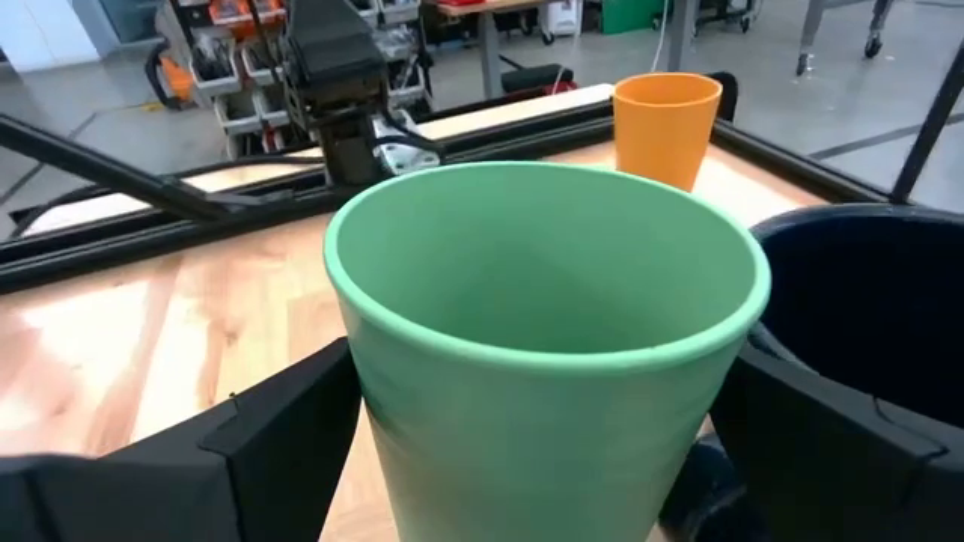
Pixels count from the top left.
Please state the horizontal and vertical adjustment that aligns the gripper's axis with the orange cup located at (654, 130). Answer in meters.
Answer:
0.114 right; 0.029 up
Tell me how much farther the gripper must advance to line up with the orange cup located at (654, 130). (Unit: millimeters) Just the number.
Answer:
275
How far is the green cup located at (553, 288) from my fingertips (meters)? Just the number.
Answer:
0.027
